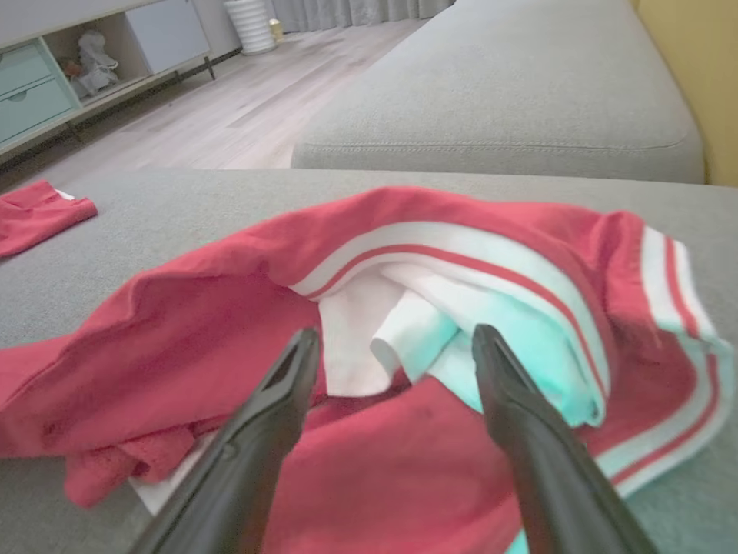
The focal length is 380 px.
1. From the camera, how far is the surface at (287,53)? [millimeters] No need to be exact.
About 3022 mm
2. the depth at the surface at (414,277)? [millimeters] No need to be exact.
About 137 mm
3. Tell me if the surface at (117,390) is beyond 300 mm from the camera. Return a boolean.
False
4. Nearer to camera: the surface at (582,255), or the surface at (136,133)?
The surface at (582,255)
